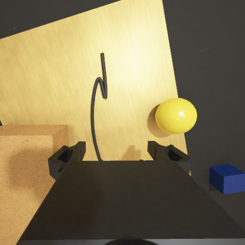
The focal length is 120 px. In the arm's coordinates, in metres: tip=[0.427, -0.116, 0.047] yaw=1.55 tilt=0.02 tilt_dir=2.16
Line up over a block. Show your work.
Block: at (227, 179)
Spot straight below the gripper: (114, 133)
Error right in the image ≈ 0.198 m
Error up in the image ≈ -0.075 m
Image right, in the arm's axes = (cos(yaw), sin(yaw)) = (cos(1.55), sin(1.55)) = (0.021, 1.000)
Image up, in the arm's axes = (-sin(yaw), cos(yaw)) = (-1.000, 0.021)
Move = error right × image right + error up × image up = 0.198 × (0.021, 1.000) + (-0.075) × (-1.000, 0.021) = (0.079, 0.196) m
Goal = tip + move = (0.427, -0.116) + (0.079, 0.196) = (0.506, 0.080) m
Length of the move = √(0.079² + 0.196²) = 0.211 m
Lined up already (within 0.02 m)? 0.211 ≥ 0.02, so no
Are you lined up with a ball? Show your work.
Ball: at (176, 116)
Spot straight below the gripper: (114, 133)
Error right in the image ≈ 0.081 m
Error up in the image ≈ 0.040 m
Image right, in the arm's axes = (cos(yaw), sin(yaw)) = (cos(1.55), sin(1.55)) = (0.021, 1.000)
Image up, in the arm's axes = (-sin(yaw), cos(yaw)) = (-1.000, 0.021)
Move = error right × image right + error up × image up = 0.081 × (0.021, 1.000) + 0.040 × (-1.000, 0.021) = (-0.038, 0.082) m
Goal = tip + move = (0.427, -0.116) + (-0.038, 0.082) = (0.389, -0.034) m
Length of the move = √((-0.038)² + 0.082²) = 0.090 m
Lined up (within 0.02 m)? 0.090 ≥ 0.02, so no
